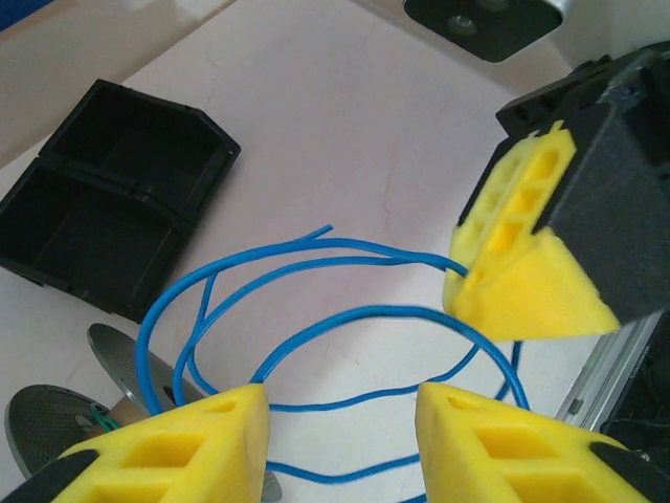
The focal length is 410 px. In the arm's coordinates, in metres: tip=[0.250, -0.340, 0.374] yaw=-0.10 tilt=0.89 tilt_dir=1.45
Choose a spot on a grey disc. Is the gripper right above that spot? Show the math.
Grey disc: pixel (47, 418)
Spot straight below the gripper: (332, 437)
Offset right in the picture ≈ -0.198 m
Offset up in the picture ≈ 0.009 m
Picture right, in the arm's axes = (cos(yaw), sin(yaw)) = (cos(-0.10), sin(-0.10)) = (0.995, -0.100)
Picture up, in the arm's axes = (-sin(yaw), cos(yaw)) = (0.100, 0.995)
Move = offset right × picture right + offset up × picture up = -0.198 × (0.995, -0.100) + 0.009 × (0.100, 0.995) = (-0.196, 0.029) m
Goal = tip + move = (0.250, -0.340) + (-0.196, 0.029) = (0.054, -0.311) m
Length of the move = √((-0.196)² + 0.029²) = 0.198 m
Lined up (within 0.02 m)? 0.198 ≥ 0.02, so no
